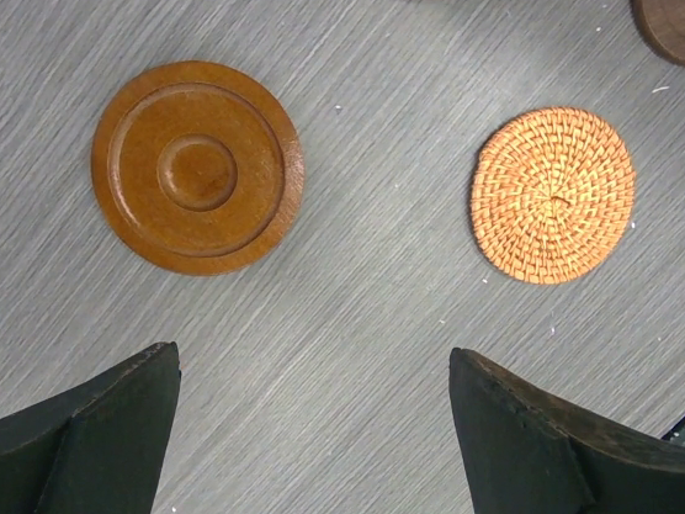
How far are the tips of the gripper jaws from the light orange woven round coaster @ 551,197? 213 millimeters
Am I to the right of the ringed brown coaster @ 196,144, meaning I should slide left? yes
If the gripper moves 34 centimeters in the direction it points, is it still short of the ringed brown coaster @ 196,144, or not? no
